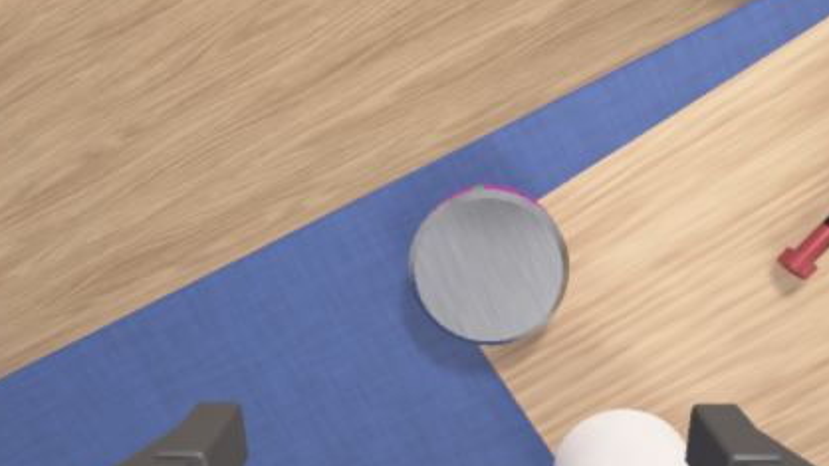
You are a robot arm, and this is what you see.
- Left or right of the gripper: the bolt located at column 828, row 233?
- Right, as far as I can tell.
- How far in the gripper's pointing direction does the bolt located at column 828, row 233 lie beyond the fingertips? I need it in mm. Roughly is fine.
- 202 mm from the fingertips.
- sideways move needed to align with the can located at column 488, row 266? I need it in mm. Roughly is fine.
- Roughly 13 mm right.
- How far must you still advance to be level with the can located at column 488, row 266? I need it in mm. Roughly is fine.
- Estimated 191 mm.
